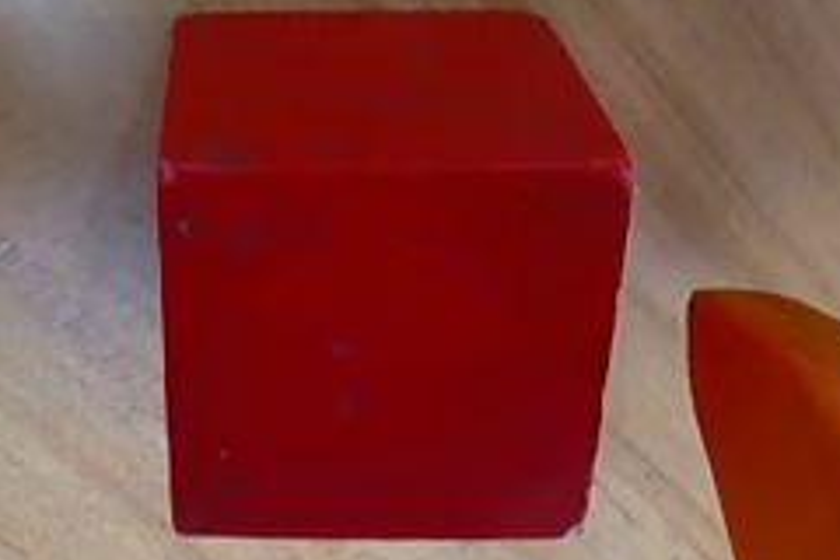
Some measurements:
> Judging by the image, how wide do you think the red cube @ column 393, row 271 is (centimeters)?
3.9 cm
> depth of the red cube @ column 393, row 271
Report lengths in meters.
0.117 m
